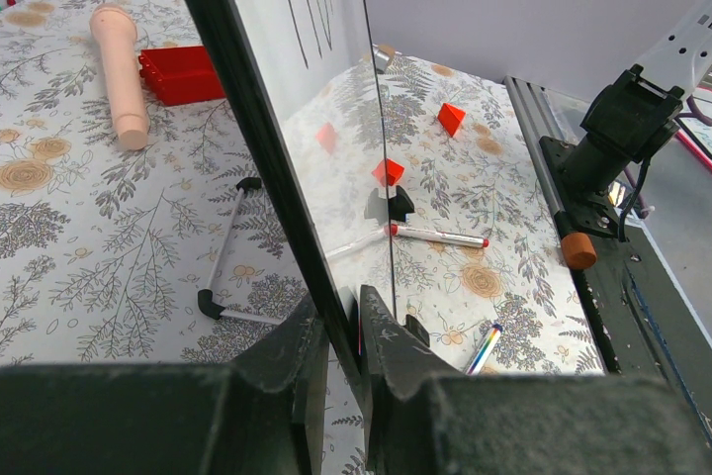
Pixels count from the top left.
From the end effector fingertips to the red box at pixel (176, 68) it is 44.5 centimetres.
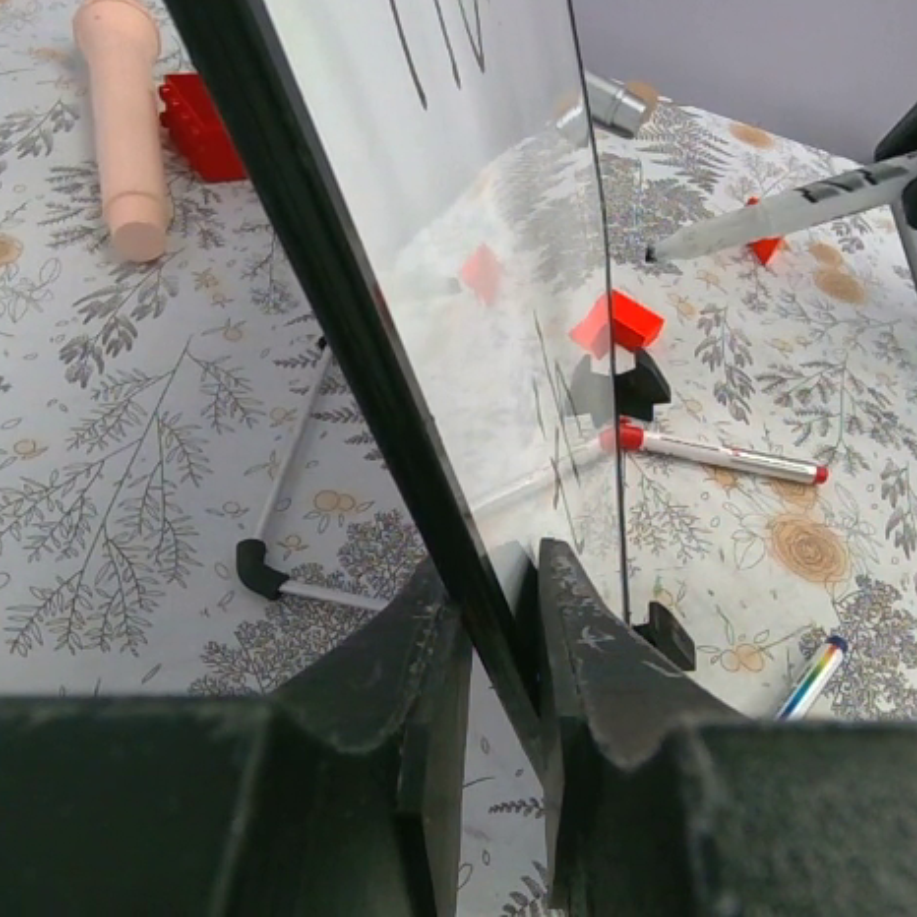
From the end effector fingertips to the whiteboard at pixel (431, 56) it is 8.1 centimetres.
